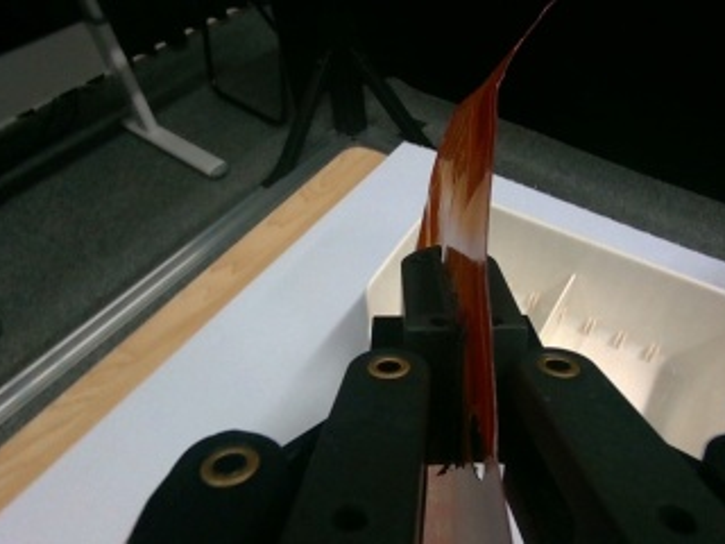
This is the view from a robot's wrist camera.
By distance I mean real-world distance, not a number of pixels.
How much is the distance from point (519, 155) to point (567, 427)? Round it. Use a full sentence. The actual distance between point (519, 155) and point (567, 427) is close to 1.6 m.
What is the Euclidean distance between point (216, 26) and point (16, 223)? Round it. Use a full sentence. A string stretched from point (216, 26) to point (16, 223) would measure 1.3 m.
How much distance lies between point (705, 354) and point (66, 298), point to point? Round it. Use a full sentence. The real-world distance between point (705, 354) and point (66, 298) is approximately 1.4 m.
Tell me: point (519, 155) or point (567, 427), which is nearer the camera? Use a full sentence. Looking at point (519, 155) and point (567, 427), the camera sits closer to point (567, 427).
